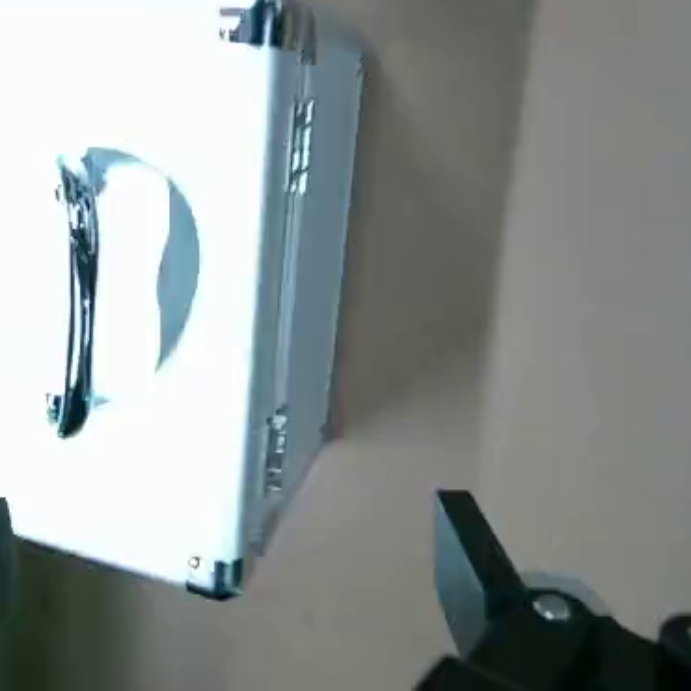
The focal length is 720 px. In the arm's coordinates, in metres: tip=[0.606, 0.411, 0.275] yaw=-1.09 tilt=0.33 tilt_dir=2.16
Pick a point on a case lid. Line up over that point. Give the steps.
Case lid: at (116, 263)
Where the gripper would land: (410, 273)
Error right in the picture ≈ -0.093 m
Error up in the picture ≈ 0.028 m
Picture right, in the arm's axes = (cos(yaw), sin(yaw)) = (cos(-1.09), sin(-1.09)) = (0.462, -0.887)
Picture up, in the arm's axes = (-sin(yaw), cos(yaw)) = (0.887, 0.462)
Move = error right * picture right + error up * picture up = -0.093 * (0.462, -0.887) + 0.028 * (0.887, 0.462) = (-0.018, 0.095) m
New position = tip + move = (0.606, 0.411) + (-0.018, 0.095) = (0.588, 0.506) m
Distance to move = sqrt((-0.018)^2 + 0.095^2) = 0.097 m
Lined up already (within 0.02 m)? 0.097 >= 0.02, so no
